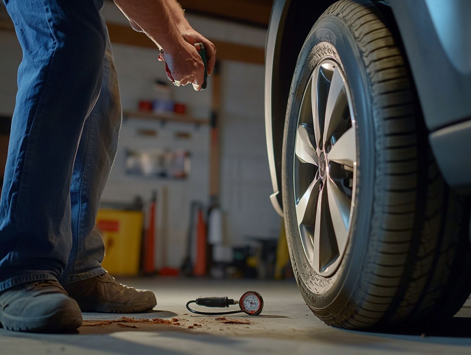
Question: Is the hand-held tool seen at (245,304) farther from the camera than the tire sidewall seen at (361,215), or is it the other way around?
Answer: As for the hand-held tool seen at (245,304) and the tire sidewall seen at (361,215), the farther away is the hand-held tool.

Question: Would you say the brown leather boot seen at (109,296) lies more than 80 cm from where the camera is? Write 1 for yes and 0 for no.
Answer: 1

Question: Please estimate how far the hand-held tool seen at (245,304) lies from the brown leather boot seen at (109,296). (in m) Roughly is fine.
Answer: The hand-held tool seen at (245,304) and the brown leather boot seen at (109,296) are 0.35 m apart.

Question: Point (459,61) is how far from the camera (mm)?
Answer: From the viewpoint of this photo, point (459,61) is 1324 mm away.

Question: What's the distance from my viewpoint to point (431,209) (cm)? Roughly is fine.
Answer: Point (431,209) has a depth from the camera of 144 cm.

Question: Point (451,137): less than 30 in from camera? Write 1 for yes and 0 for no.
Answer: 0

